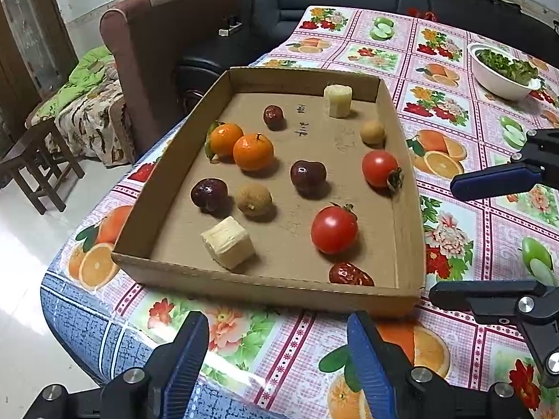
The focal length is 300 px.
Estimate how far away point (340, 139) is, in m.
0.30
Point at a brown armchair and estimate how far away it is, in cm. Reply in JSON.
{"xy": [151, 26], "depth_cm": 98.6}
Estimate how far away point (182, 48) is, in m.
1.22
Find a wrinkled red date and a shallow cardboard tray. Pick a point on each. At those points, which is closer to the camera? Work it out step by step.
Wrinkled red date: pixel (341, 272), depth ≈ 19.0 cm
Shallow cardboard tray: pixel (159, 248), depth ≈ 23.0 cm
Compare the depths: 19.0 < 23.0
Answer: wrinkled red date
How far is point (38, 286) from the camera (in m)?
1.19
